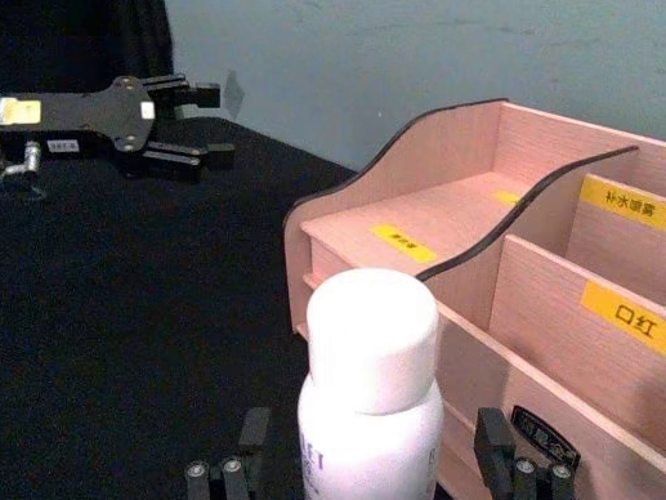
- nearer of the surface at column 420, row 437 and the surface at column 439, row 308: The surface at column 420, row 437
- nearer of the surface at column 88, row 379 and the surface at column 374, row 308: The surface at column 374, row 308
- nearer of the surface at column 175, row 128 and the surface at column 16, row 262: The surface at column 16, row 262
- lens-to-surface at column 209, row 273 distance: 0.429 m
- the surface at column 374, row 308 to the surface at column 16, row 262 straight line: 0.434 m
